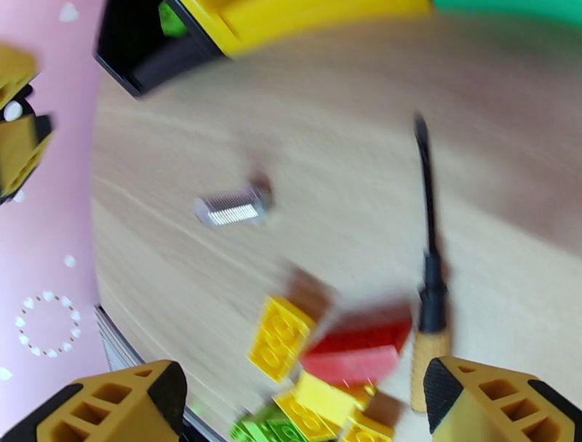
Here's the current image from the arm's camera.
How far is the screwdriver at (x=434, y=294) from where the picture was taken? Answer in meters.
about 0.14 m
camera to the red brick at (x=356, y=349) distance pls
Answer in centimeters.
about 15 cm
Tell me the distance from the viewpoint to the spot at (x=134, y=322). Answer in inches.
about 15 in
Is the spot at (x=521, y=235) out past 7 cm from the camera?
yes
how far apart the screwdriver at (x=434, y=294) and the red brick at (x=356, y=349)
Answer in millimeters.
about 50 mm
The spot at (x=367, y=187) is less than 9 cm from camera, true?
no
